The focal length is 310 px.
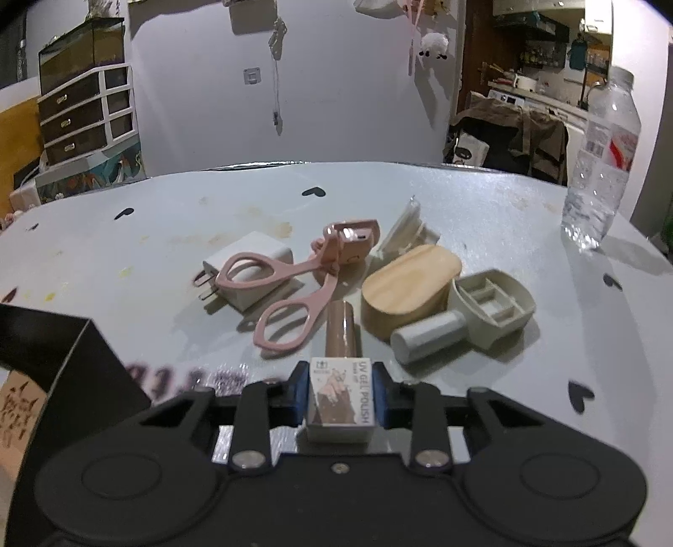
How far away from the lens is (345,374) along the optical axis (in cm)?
12.2

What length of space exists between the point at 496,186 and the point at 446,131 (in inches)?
27.12

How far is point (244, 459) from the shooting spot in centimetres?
5.5

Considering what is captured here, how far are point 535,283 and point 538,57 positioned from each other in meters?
3.17

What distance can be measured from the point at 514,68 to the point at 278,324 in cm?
346.7

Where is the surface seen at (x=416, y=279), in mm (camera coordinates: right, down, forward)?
(47, -8, 196)

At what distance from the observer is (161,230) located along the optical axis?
11.48 inches

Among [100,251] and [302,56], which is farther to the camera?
[302,56]

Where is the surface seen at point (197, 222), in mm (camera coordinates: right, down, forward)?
(-154, -73, 300)

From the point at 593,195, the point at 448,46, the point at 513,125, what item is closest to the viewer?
the point at 593,195

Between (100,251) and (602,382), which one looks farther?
(100,251)

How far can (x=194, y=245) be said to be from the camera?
26.8 cm

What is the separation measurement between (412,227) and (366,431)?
159 millimetres

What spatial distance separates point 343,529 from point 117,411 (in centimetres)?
13.3

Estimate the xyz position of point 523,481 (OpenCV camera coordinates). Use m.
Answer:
(0.034, 0.036, 0.044)

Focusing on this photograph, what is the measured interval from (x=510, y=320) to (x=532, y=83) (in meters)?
2.67

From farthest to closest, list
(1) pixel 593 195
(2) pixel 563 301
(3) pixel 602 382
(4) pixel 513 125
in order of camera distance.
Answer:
1. (4) pixel 513 125
2. (1) pixel 593 195
3. (2) pixel 563 301
4. (3) pixel 602 382

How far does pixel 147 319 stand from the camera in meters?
0.20

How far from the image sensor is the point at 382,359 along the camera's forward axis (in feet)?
0.58

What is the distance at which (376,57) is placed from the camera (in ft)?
2.52

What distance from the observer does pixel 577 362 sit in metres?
0.17

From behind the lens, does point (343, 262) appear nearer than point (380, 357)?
No

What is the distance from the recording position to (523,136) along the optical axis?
0.82 m
